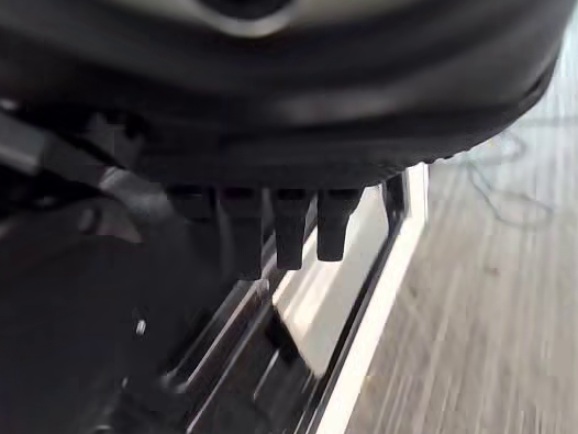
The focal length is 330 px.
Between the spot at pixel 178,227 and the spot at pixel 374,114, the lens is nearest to the spot at pixel 374,114.
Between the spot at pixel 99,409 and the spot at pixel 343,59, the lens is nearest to the spot at pixel 343,59.
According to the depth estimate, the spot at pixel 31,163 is 5 cm from the camera.
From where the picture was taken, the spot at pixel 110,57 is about 5 cm away.
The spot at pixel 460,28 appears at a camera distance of 5 cm.
